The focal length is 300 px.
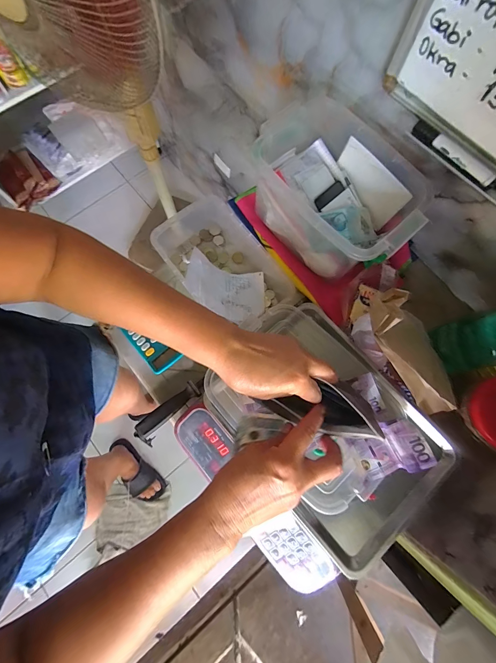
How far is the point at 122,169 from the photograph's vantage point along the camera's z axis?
1.391 m

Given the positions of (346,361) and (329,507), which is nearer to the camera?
(329,507)

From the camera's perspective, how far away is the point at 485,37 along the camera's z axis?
1.097 feet

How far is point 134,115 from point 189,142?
0.439 metres

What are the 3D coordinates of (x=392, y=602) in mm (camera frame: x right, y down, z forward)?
(441, 823, 960)

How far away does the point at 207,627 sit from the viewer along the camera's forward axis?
114.1cm

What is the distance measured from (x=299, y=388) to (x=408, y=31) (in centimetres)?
49.1

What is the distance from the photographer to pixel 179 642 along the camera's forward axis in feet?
3.610

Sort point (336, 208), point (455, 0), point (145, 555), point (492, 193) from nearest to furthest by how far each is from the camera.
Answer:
1. point (145, 555)
2. point (455, 0)
3. point (492, 193)
4. point (336, 208)

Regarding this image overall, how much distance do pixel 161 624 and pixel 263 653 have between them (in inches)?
15.80

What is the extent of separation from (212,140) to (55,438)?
1.004 metres

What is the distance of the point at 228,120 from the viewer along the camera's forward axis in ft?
2.875

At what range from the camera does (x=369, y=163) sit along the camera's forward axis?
53.1 cm

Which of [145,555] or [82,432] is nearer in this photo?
[145,555]

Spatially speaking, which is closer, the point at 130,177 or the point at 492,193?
the point at 492,193

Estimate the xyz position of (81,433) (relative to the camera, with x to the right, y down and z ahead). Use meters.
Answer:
(-0.245, 0.150, 0.454)

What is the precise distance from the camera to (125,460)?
111.1 centimetres

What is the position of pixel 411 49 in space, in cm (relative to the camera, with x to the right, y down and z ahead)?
(22.0, -37.9, 39.8)

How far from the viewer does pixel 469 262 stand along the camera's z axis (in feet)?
1.956

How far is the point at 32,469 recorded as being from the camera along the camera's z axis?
0.295 metres

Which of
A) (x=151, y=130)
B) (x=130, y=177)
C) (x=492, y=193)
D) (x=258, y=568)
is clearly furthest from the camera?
(x=130, y=177)

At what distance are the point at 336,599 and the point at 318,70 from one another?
1568 mm

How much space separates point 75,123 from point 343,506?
1.530 m
